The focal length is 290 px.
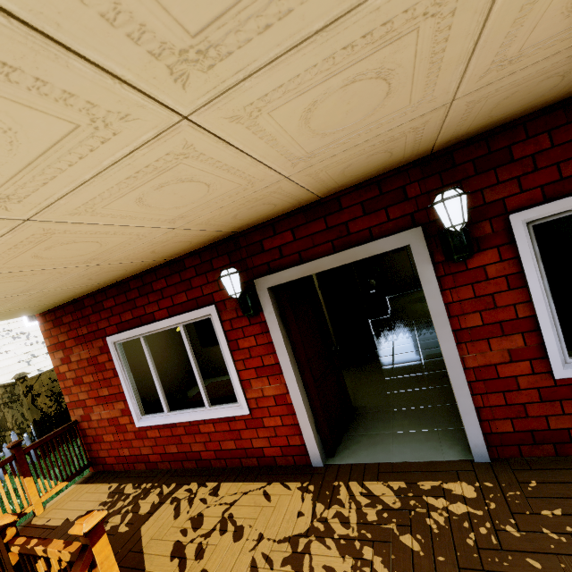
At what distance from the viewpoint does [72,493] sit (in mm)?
4324

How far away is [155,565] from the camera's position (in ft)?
8.63

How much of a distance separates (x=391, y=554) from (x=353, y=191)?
294 centimetres

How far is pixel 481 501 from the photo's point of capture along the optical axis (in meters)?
2.27

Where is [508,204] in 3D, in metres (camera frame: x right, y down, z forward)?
(1.81, -0.66, 2.32)

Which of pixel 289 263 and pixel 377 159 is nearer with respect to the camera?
pixel 377 159

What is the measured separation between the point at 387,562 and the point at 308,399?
4.95ft

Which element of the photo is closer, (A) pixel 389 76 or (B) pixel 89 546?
(A) pixel 389 76

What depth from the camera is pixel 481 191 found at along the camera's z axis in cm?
237

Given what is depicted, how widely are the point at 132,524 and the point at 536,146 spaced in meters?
5.39

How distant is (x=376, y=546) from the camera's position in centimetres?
218

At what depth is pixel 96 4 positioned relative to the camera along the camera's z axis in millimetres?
564

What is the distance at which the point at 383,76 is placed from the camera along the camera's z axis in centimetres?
111

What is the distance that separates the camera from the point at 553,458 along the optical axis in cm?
244

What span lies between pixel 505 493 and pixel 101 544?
2895 mm

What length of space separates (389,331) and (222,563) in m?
6.04

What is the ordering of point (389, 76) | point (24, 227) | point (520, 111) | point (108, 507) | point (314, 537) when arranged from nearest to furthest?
point (389, 76) → point (24, 227) → point (520, 111) → point (314, 537) → point (108, 507)

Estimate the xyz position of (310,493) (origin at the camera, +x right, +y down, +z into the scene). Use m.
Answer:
(0.25, 2.10, 2.89)

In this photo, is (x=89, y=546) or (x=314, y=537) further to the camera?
(x=314, y=537)

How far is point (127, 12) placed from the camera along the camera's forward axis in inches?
23.5

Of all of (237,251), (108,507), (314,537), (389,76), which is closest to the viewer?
(389,76)

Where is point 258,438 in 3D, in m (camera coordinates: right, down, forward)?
(-0.34, 1.88, 3.53)

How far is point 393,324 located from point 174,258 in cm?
625
